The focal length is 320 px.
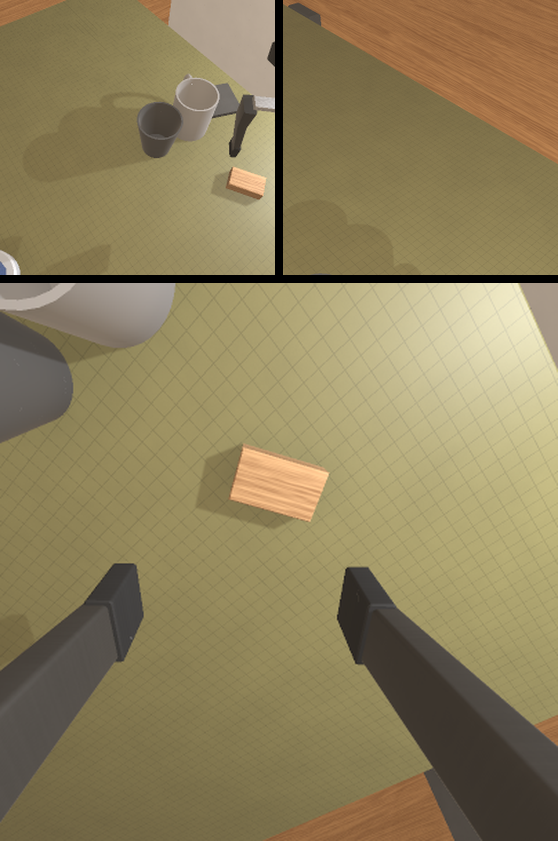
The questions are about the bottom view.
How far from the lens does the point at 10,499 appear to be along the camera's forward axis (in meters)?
0.22

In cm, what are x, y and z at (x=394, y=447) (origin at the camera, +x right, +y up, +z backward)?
(7.9, 8.1, -23.2)

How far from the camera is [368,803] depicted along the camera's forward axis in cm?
161.9

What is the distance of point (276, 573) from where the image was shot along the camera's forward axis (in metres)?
0.27

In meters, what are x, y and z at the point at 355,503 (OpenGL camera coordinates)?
(0.056, 0.046, -0.249)

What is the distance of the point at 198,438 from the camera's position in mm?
216

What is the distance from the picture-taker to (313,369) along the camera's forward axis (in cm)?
20.4

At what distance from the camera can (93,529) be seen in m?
0.24

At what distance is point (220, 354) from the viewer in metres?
0.19

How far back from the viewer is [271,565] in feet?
0.88

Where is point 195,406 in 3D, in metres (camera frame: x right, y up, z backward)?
(-0.057, 0.105, -0.207)

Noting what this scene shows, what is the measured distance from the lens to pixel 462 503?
0.26 meters
